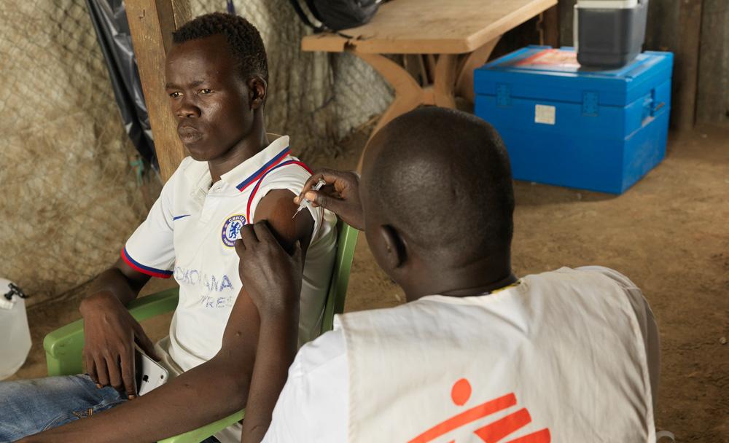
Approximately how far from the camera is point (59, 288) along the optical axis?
333 centimetres

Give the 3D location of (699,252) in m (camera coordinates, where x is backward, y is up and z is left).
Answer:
(-3.32, -0.14, -1.48)

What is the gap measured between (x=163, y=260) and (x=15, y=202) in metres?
1.57

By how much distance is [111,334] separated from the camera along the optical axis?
163 centimetres

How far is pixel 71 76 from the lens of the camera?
10.4 ft

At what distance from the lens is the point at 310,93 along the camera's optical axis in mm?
4637

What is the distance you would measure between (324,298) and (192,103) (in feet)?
1.67

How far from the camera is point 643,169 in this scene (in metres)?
4.20

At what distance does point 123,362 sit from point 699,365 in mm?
1923

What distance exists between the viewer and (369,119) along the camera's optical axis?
205 inches

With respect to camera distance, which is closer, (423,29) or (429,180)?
(429,180)

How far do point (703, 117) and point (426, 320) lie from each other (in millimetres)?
4568

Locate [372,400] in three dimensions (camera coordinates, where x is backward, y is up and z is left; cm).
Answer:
(-93, -22, -1)

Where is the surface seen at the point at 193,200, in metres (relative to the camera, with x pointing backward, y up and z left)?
(-1.69, 0.05, 0.39)

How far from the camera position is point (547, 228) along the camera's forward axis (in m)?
3.70

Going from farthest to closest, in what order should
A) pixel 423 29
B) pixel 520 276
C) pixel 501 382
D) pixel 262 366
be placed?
pixel 423 29 > pixel 520 276 > pixel 262 366 > pixel 501 382

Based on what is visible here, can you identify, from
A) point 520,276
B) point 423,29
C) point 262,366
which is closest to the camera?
point 262,366

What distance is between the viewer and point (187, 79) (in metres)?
1.58

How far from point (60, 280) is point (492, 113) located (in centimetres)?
241

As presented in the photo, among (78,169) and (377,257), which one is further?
(78,169)

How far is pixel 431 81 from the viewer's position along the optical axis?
5.20 meters

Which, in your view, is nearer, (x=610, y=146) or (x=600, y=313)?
(x=600, y=313)

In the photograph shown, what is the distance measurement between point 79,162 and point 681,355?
2550 millimetres
